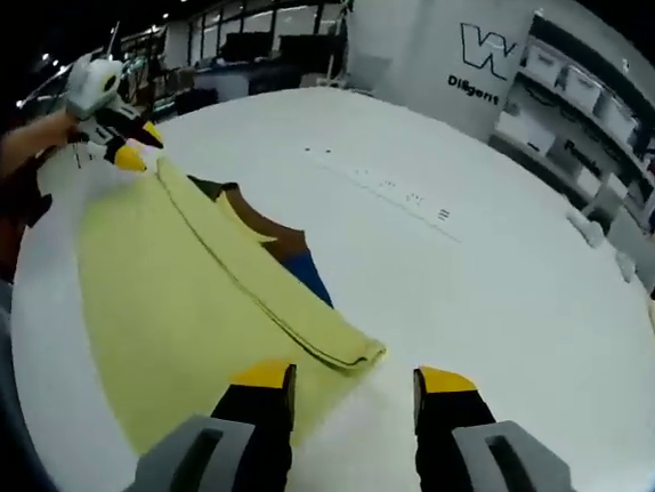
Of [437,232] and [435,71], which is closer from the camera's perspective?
[437,232]

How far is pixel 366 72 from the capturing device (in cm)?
168.5

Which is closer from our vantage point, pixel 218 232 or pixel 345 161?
pixel 218 232

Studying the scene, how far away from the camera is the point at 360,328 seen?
6.65 inches

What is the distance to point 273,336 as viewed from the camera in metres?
0.154

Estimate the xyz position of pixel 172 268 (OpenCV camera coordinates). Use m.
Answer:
(-0.137, 0.018, 0.181)

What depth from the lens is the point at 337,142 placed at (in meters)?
0.406

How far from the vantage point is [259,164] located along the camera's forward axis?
32.2 centimetres

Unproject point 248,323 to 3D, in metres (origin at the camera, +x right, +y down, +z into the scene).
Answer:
(-0.057, 0.054, 0.158)

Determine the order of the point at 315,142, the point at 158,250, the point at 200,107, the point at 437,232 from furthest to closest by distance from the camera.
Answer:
the point at 200,107, the point at 315,142, the point at 437,232, the point at 158,250

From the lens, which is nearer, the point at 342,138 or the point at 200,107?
the point at 342,138

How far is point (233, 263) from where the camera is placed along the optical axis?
19.3cm

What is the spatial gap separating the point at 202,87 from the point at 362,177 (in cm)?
258.8

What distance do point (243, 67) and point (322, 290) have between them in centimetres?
241.7

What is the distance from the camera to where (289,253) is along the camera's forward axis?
0.207 m

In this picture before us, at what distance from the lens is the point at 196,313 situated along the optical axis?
6.19 inches

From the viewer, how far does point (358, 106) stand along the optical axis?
2.120 feet

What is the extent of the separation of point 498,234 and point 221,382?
1.167 feet

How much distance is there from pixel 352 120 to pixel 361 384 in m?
0.548

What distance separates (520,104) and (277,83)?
2.219 metres

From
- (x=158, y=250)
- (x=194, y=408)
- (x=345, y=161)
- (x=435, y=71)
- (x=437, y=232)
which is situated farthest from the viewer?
(x=435, y=71)

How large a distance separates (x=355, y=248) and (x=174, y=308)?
0.553 feet

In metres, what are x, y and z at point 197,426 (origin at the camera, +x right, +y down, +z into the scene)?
(-0.043, 0.055, 0.052)
